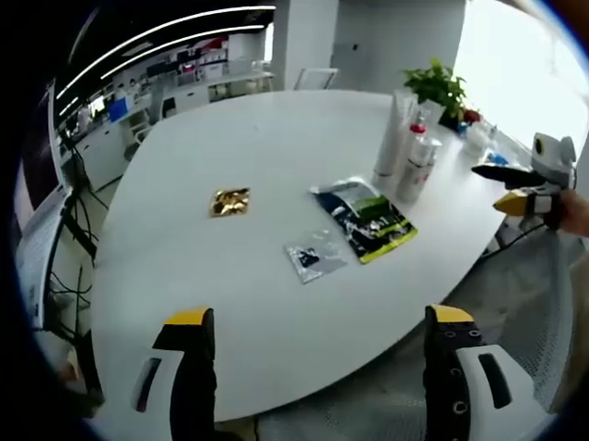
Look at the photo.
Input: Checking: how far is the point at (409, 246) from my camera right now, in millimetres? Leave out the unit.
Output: 257
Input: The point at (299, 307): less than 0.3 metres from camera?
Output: yes
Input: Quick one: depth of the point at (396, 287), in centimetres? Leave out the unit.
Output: 21.5
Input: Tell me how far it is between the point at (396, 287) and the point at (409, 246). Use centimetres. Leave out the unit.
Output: 7.6
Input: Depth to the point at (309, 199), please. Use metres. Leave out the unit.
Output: 0.324
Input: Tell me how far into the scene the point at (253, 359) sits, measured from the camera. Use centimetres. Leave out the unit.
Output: 16.6
